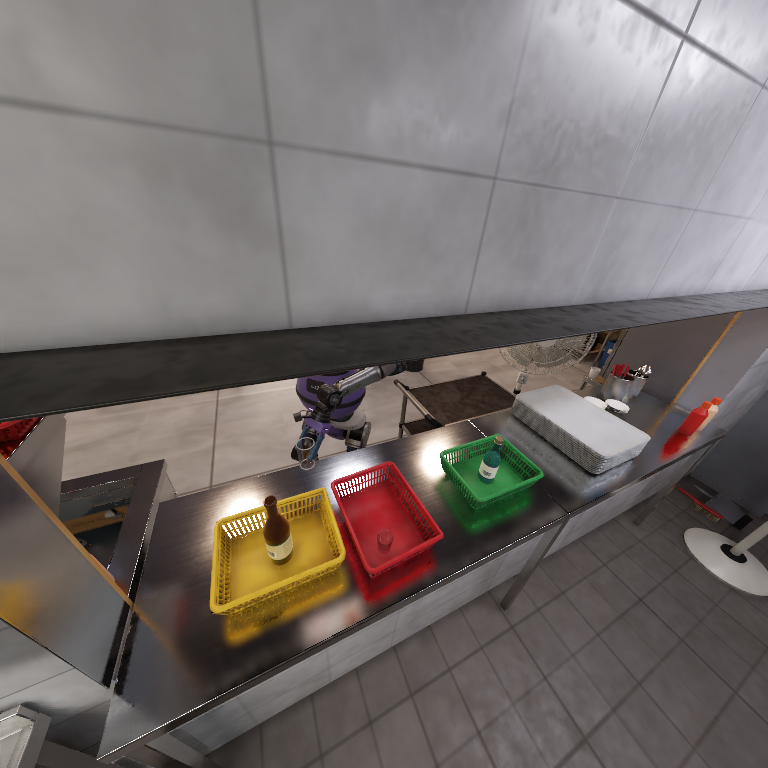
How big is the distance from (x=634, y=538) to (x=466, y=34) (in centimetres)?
272.4

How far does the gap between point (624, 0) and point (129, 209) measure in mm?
644

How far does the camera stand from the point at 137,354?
301 millimetres

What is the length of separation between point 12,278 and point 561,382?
4.490 m

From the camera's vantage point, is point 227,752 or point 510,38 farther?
point 227,752

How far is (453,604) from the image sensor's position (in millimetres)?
1442

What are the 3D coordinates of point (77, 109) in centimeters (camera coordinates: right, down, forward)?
(-25.1, -22.5, 22.9)

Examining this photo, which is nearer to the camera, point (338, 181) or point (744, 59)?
point (338, 181)

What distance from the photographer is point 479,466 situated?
1206mm

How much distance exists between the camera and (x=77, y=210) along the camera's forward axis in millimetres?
256

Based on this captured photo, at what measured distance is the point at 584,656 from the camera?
138.2cm

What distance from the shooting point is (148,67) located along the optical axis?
23.4cm

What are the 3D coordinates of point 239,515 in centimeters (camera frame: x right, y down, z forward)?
(-44.2, 40.2, 85.7)

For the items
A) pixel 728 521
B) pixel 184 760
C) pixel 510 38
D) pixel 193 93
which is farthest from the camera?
pixel 728 521

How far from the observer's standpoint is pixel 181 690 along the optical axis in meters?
0.604

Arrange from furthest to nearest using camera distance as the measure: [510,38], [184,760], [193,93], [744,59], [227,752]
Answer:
[227,752] > [184,760] > [744,59] > [510,38] > [193,93]

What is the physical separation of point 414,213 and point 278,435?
250.3 cm

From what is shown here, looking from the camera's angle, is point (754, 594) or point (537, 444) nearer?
point (537, 444)

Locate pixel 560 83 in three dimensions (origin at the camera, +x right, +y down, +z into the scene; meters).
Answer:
(0.237, -0.403, 0.376)

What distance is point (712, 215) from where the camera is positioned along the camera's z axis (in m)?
0.672

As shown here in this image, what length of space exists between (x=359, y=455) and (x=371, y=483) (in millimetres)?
178

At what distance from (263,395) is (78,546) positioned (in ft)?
8.536

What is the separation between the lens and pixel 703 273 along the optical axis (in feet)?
2.609
